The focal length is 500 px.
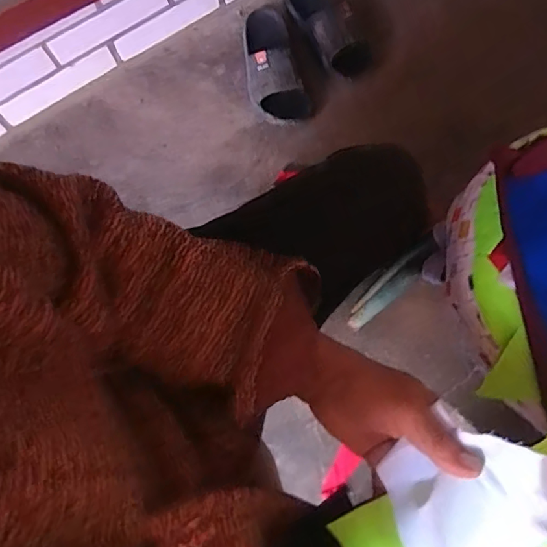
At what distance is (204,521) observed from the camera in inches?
12.61

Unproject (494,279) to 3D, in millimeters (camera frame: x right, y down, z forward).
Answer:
(177, 5, 399)

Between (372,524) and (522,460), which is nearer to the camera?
(522,460)

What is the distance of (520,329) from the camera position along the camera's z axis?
15.25 inches

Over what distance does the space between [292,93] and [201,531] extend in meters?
0.756

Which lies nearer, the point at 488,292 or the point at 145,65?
the point at 488,292

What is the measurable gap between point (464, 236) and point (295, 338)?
0.184m

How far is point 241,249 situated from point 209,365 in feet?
0.321

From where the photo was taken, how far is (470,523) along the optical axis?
1.046 feet

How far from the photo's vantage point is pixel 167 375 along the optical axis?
1.201 feet

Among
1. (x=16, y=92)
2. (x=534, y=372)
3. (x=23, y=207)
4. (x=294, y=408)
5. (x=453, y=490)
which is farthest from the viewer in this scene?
(x=16, y=92)

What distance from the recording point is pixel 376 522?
353mm

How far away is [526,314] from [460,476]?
0.141 metres

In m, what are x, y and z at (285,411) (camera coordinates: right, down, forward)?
(0.019, 0.212, 0.800)

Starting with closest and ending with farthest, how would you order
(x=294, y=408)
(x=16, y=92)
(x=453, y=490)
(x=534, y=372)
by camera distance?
(x=453, y=490) < (x=534, y=372) < (x=294, y=408) < (x=16, y=92)

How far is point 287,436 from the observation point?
2.590ft

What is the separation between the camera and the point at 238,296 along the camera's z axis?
35.5cm

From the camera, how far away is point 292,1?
0.971 m

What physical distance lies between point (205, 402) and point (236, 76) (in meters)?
0.769

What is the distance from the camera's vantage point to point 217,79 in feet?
3.227

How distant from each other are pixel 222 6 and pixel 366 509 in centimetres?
98.0

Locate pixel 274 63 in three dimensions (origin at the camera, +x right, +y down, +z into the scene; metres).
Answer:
(0.003, -0.381, 0.882)

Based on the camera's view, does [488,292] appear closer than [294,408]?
Yes
